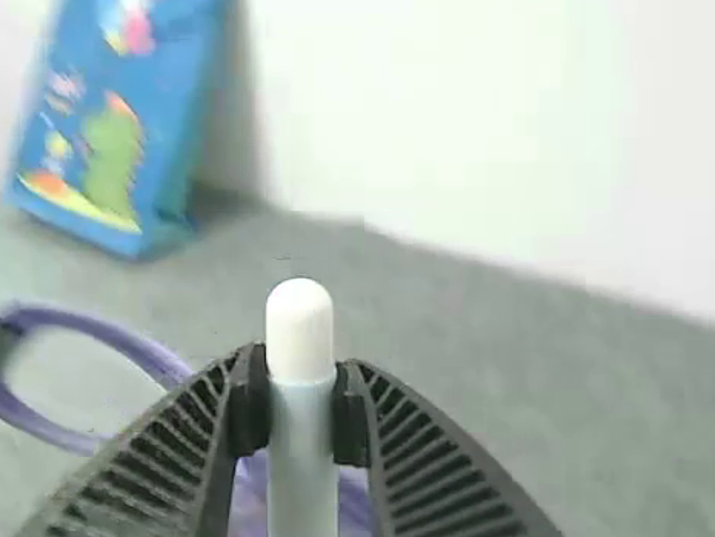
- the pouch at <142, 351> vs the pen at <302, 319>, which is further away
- The pouch.
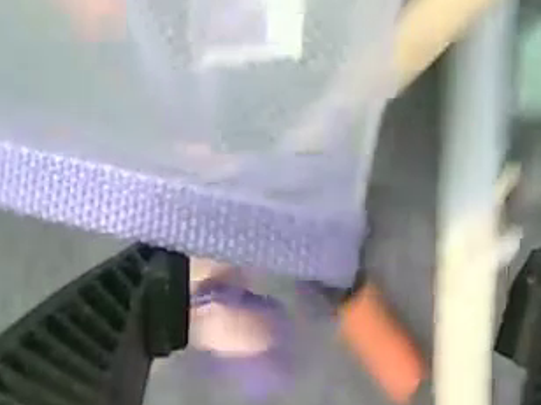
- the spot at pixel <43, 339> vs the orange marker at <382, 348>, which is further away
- The orange marker at <382, 348>.
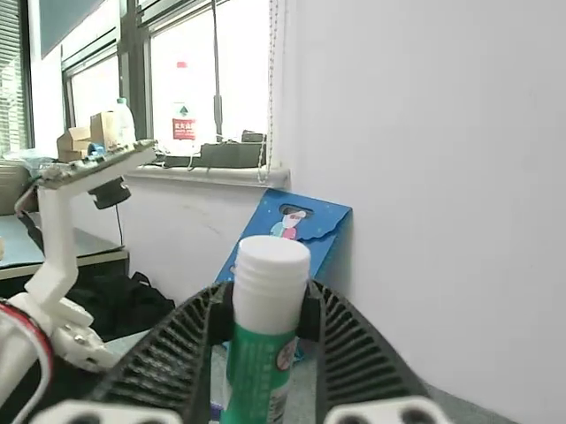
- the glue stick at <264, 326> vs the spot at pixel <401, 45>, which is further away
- The spot at pixel <401, 45>.
